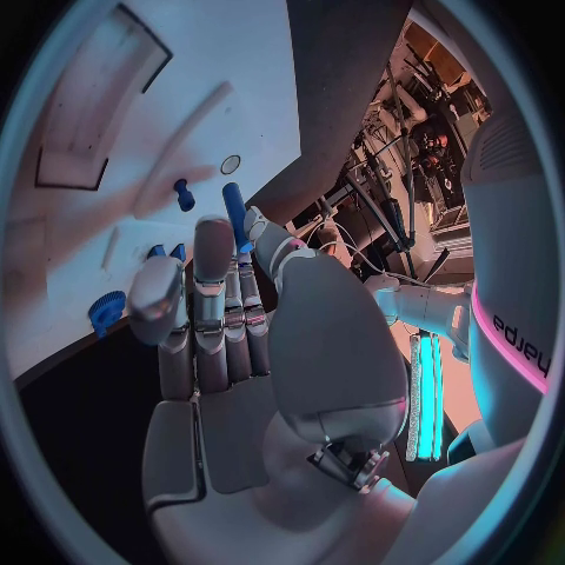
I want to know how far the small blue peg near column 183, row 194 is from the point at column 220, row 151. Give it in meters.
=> Roughly 0.044 m in a straight line.
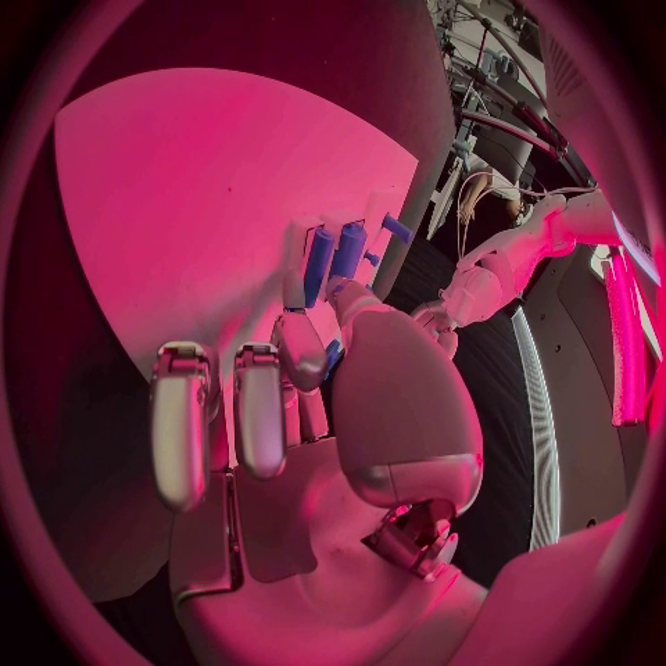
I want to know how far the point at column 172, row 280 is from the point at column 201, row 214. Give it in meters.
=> Roughly 0.028 m in a straight line.
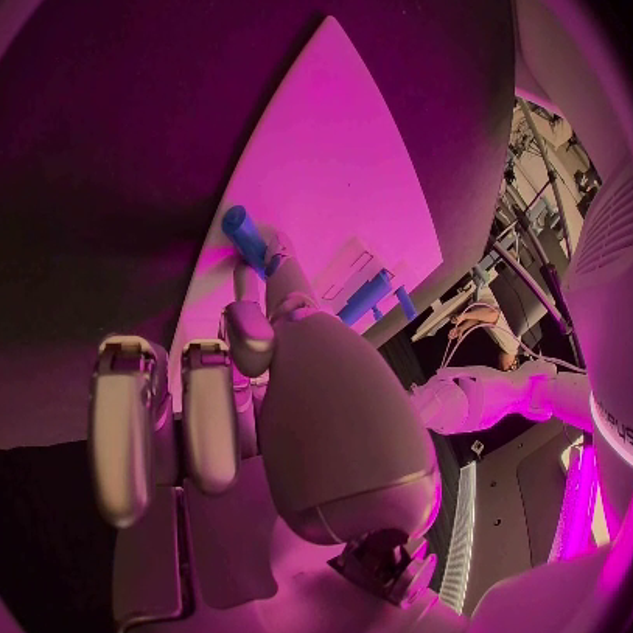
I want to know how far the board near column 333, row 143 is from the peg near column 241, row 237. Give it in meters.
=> Roughly 0.064 m in a straight line.
